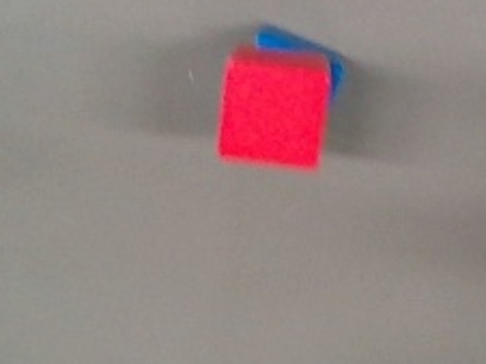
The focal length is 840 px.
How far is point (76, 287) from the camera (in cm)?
52.4
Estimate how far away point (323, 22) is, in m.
0.485
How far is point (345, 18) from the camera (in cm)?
48.5
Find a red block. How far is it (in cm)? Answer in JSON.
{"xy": [274, 115], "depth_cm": 41.2}
